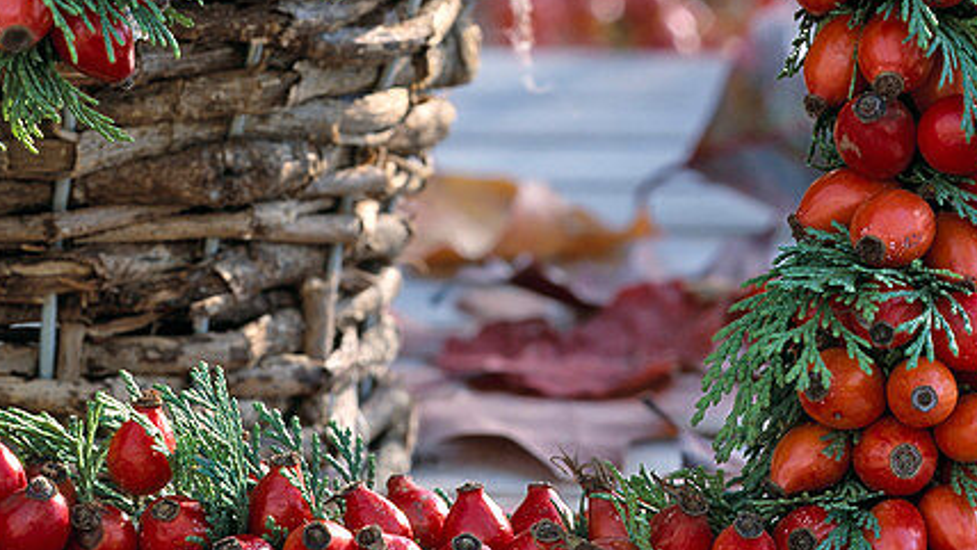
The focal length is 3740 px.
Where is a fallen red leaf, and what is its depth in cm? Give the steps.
Position in the image: (594, 345)
Opposite edges: (443, 370), (720, 322)
Apparent span = √((720 − 443)² + (370 − 322)²) = 281 px
Actual span ≈ 6.4 cm
Distance = focal length × actual span ÷ apparent span = 3740 × 6.4 ÷ 281 = 85.2 cm
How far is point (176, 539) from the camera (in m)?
0.653
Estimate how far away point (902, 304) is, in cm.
64.8
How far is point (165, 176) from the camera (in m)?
0.697
